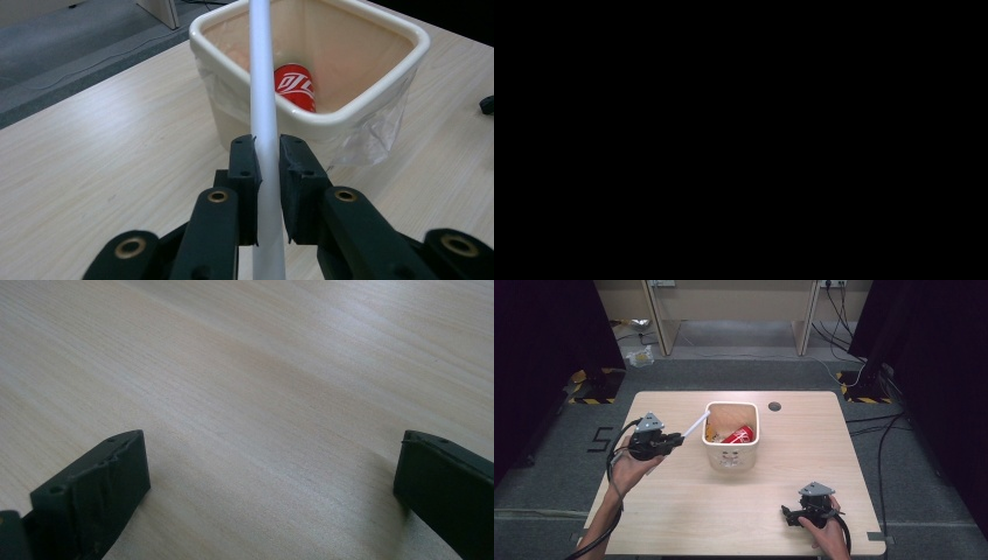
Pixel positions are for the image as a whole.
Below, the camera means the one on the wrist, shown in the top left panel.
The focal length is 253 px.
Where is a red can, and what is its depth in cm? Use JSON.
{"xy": [297, 88], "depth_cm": 29.2}
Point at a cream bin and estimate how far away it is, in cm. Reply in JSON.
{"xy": [374, 95], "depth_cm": 16.7}
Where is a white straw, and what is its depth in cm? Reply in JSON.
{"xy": [265, 98], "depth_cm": 11.4}
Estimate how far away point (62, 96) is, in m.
1.32
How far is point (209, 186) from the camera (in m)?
0.29
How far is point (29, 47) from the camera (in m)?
1.60
